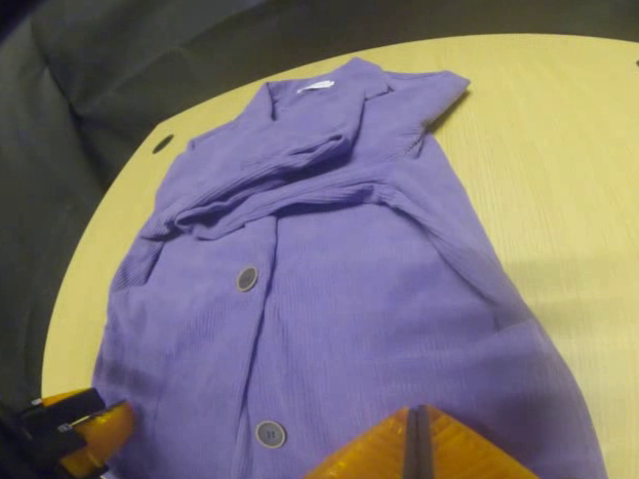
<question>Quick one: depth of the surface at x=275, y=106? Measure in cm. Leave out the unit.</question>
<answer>43.1</answer>
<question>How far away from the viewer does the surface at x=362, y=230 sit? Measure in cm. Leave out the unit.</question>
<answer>22.6</answer>
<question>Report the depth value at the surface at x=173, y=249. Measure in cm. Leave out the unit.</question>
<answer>29.7</answer>
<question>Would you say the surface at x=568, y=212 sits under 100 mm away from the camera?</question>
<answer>nope</answer>
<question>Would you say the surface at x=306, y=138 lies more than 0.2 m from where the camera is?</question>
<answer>yep</answer>
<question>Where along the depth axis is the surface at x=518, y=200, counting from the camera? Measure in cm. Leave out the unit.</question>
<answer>20.0</answer>
